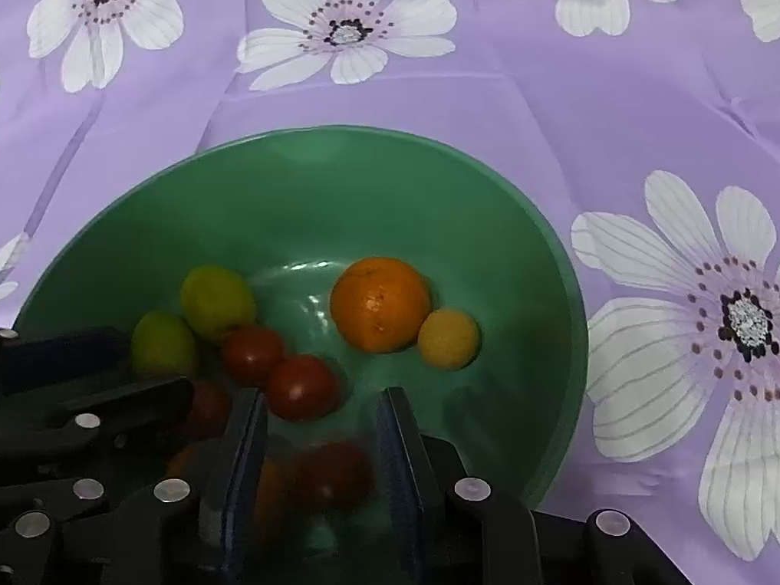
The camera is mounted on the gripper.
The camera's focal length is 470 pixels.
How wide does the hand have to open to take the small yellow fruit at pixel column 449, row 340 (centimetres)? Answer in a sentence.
The small yellow fruit at pixel column 449, row 340 is roughly 2.5cm across.
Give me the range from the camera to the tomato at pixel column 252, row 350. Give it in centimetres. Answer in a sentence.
The camera is separated from the tomato at pixel column 252, row 350 by 20.1cm.
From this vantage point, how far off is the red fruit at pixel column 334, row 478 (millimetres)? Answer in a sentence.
The estimated depth of the red fruit at pixel column 334, row 478 from the camera is 156mm.
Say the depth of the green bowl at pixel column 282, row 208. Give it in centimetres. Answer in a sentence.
The green bowl at pixel column 282, row 208 has a depth from the camera of 23.1cm.
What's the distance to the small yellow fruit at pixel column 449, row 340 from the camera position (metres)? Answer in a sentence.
In camera coordinates, the small yellow fruit at pixel column 449, row 340 has a depth of 0.187m.
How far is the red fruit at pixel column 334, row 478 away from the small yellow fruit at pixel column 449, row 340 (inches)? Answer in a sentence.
The real-world distance between the red fruit at pixel column 334, row 478 and the small yellow fruit at pixel column 449, row 340 is approximately 2.9in.
